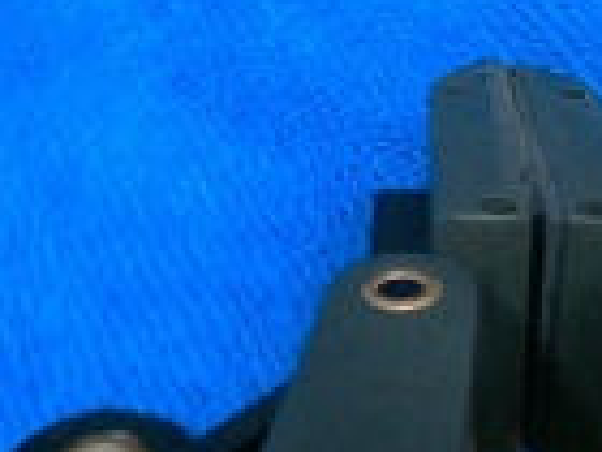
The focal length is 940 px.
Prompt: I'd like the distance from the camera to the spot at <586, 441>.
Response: 3.2 in.

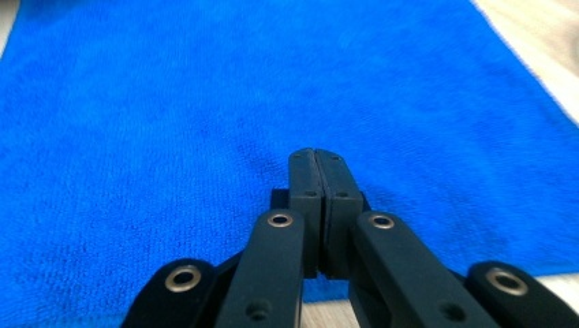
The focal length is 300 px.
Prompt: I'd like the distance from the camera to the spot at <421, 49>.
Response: 6.9 in.

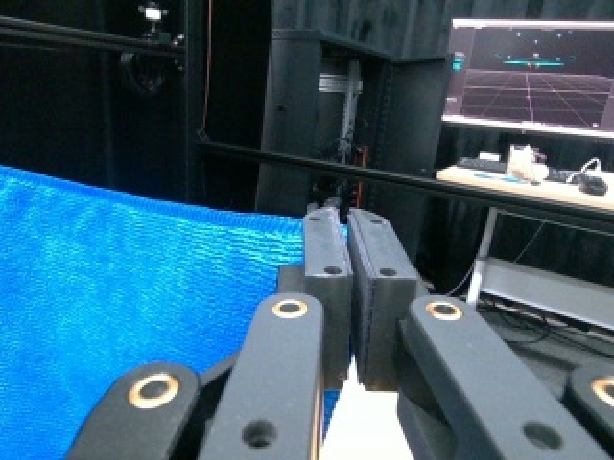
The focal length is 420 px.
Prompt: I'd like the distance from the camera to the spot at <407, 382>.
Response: 3.0 in.

